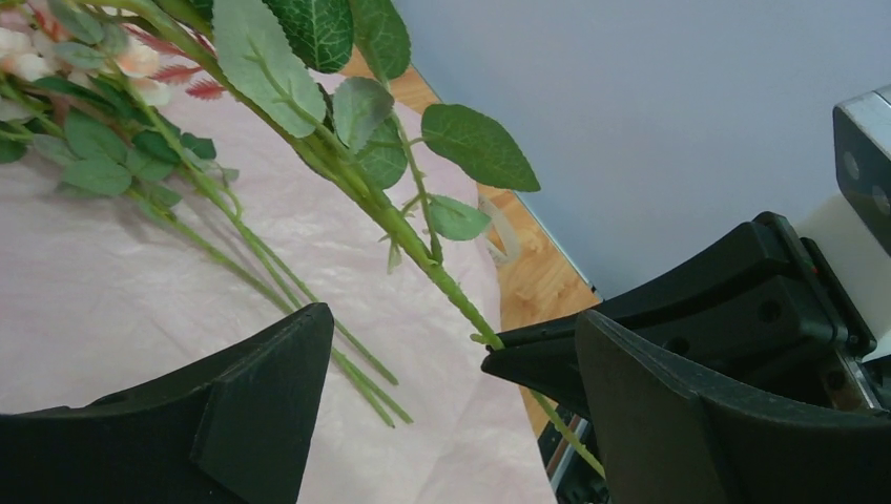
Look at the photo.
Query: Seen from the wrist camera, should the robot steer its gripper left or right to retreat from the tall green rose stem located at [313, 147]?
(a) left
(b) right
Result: (b)
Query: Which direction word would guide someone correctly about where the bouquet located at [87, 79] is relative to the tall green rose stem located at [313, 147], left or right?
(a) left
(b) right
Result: (a)
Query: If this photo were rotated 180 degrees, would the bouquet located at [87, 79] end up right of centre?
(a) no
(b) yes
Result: (b)
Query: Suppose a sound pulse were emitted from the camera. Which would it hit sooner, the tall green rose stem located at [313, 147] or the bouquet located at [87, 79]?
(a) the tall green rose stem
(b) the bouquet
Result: (a)
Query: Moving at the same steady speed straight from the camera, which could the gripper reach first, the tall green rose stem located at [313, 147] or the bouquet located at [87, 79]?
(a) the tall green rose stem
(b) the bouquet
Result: (a)
